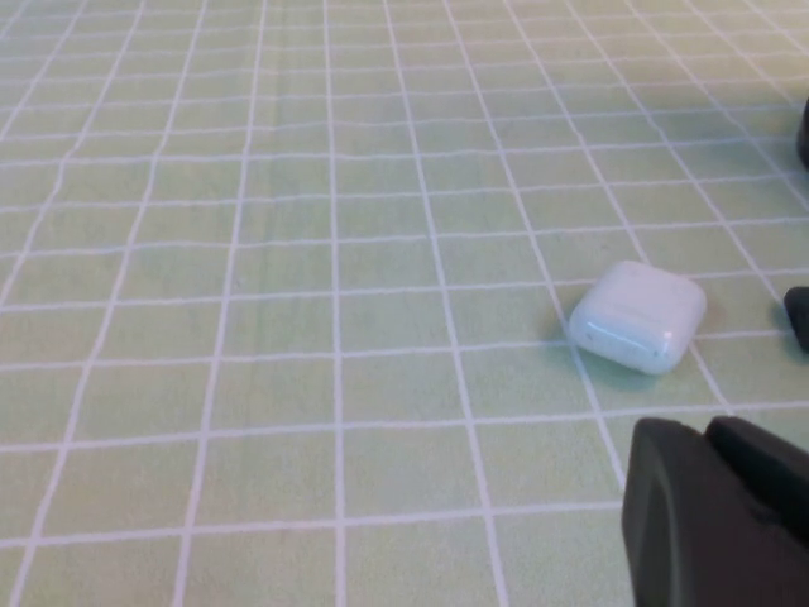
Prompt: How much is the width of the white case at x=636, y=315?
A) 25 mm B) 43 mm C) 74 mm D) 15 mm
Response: B

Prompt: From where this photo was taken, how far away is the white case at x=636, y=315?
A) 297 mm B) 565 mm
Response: A

